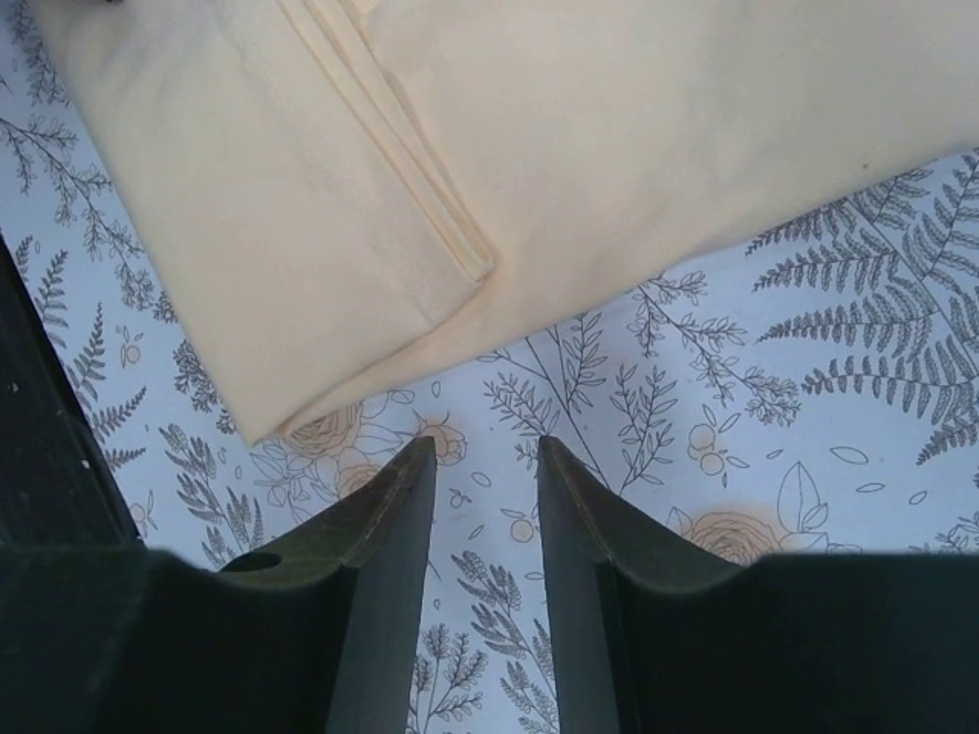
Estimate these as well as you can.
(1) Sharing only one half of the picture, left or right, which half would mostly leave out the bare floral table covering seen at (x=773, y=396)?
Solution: left
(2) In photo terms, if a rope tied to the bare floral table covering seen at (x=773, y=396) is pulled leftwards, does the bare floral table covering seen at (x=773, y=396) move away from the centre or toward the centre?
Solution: toward the centre
